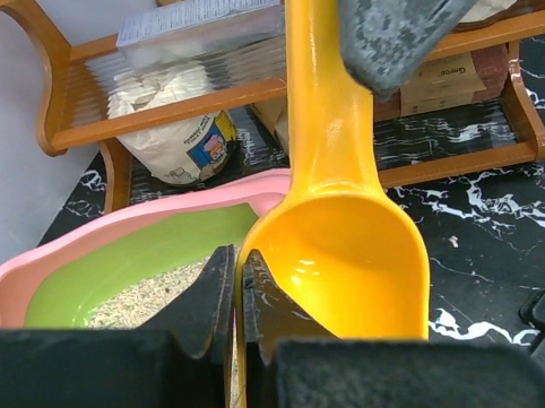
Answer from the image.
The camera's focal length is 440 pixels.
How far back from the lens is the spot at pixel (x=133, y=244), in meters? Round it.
Close to 0.44 m.
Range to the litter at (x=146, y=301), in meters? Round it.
I'd estimate 0.50 m.
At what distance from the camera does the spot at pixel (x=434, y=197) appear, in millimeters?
488 mm from the camera.
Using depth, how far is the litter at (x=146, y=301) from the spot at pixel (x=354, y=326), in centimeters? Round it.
Best guess: 39 cm.
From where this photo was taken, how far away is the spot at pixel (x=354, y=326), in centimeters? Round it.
The spot at pixel (x=354, y=326) sits about 15 cm away.
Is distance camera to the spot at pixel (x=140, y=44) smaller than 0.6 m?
Yes
